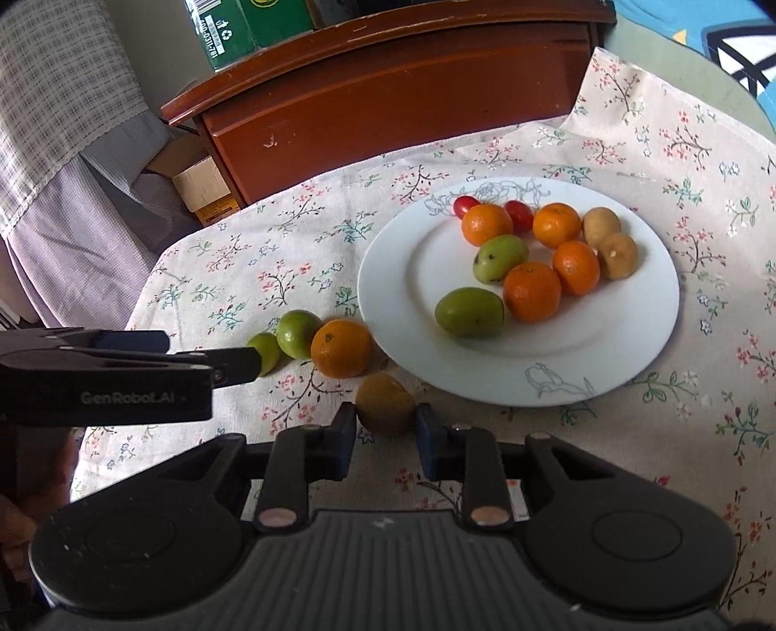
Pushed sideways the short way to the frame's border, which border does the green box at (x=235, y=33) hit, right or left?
left
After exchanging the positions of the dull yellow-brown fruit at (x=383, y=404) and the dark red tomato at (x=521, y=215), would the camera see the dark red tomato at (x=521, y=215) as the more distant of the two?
no
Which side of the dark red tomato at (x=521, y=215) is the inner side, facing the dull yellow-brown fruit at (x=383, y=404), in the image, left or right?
left
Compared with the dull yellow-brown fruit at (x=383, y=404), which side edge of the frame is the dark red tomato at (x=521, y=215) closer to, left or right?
right
